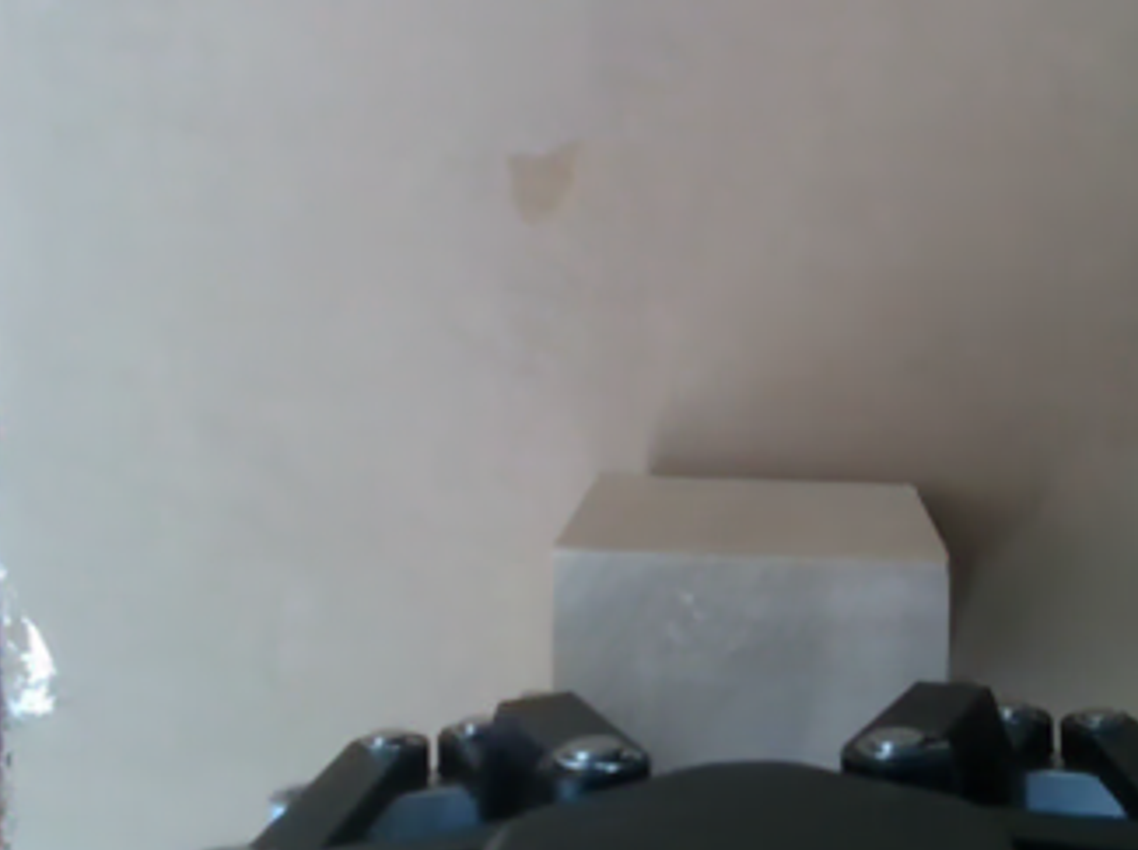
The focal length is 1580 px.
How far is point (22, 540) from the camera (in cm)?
30.7
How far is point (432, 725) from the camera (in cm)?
30.6
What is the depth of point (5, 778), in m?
0.316
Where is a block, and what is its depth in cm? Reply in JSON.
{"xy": [751, 589], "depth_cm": 18.7}
